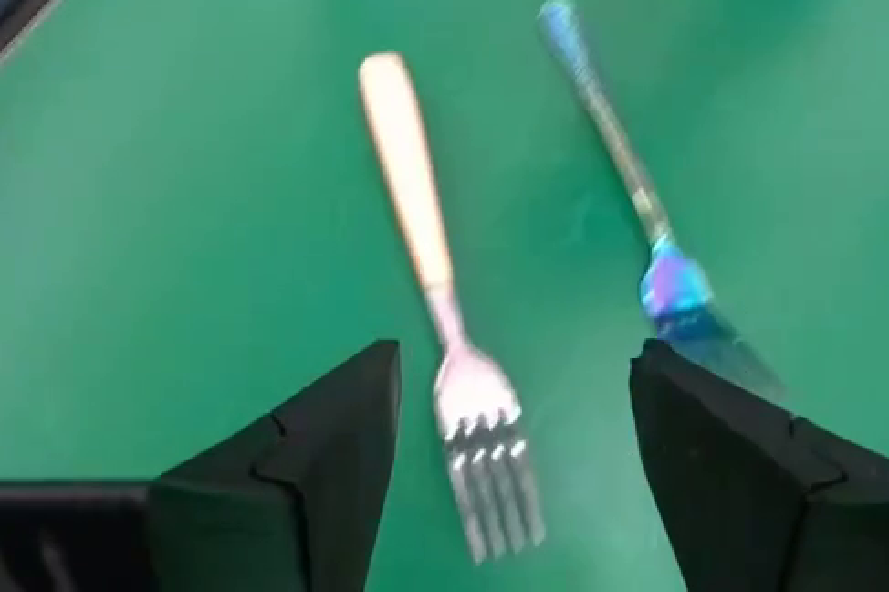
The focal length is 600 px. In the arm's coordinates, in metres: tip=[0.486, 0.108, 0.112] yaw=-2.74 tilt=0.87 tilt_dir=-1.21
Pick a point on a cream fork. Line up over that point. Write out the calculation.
Cream fork: pixel (475, 399)
Going straight down, the gripper lands at: (471, 475)
Offset right in the image ~ 0.001 m
Offset up in the image ~ 0.025 m
Image right, in the arm's axes = (cos(yaw), sin(yaw)) = (cos(-2.74), sin(-2.74)) = (-0.920, -0.391)
Image up, in the arm's axes = (-sin(yaw), cos(yaw)) = (0.391, -0.920)
Move = offset right * image right + offset up * image up = 0.001 * (-0.920, -0.391) + 0.025 * (0.391, -0.920) = (0.009, -0.023) m
Target = tip + move = (0.486, 0.108) + (0.009, -0.023) = (0.495, 0.085) m
Length of the move = sqrt(0.009**2 + (-0.023)**2) = 0.025 m
Lined up before the move (within 0.02 m)? 0.025 >= 0.02, so no
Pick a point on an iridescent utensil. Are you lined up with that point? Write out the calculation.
Iridescent utensil: pixel (694, 327)
Going straight down, the gripper lands at: (471, 475)
Offset right in the image ~ 0.090 m
Offset up in the image ~ 0.058 m
Image right, in the arm's axes = (cos(yaw), sin(yaw)) = (cos(-2.74), sin(-2.74)) = (-0.920, -0.391)
Image up, in the arm's axes = (-sin(yaw), cos(yaw)) = (0.391, -0.920)
Move = offset right * image right + offset up * image up = 0.090 * (-0.920, -0.391) + 0.058 * (0.391, -0.920) = (-0.060, -0.089) m
Target = tip + move = (0.486, 0.108) + (-0.060, -0.089) = (0.426, 0.019) m
Length of the move = sqrt((-0.060)**2 + (-0.089)**2) = 0.107 m
Lined up (within 0.02 m)? 0.107 >= 0.02, so no
